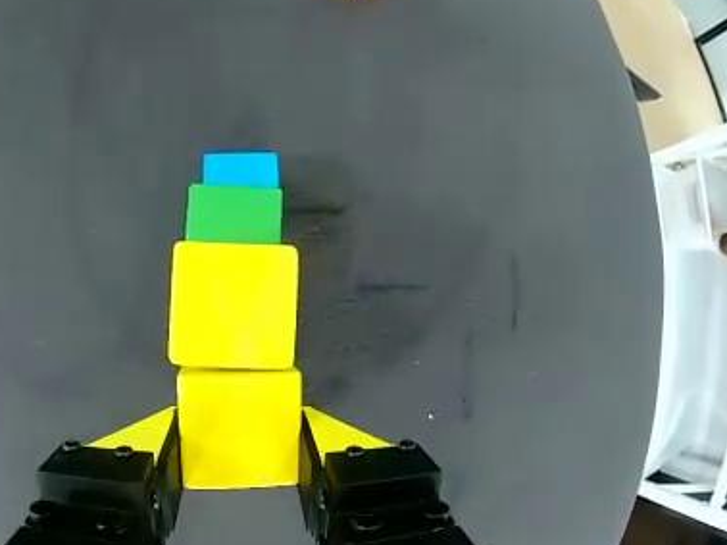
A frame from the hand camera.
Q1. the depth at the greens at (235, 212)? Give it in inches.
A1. 4.7 in

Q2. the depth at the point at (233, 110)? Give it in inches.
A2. 7.1 in

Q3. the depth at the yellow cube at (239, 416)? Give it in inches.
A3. 3.6 in

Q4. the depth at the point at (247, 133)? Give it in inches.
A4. 7.1 in

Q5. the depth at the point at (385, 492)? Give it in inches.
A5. 2.9 in

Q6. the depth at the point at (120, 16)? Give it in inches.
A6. 6.4 in

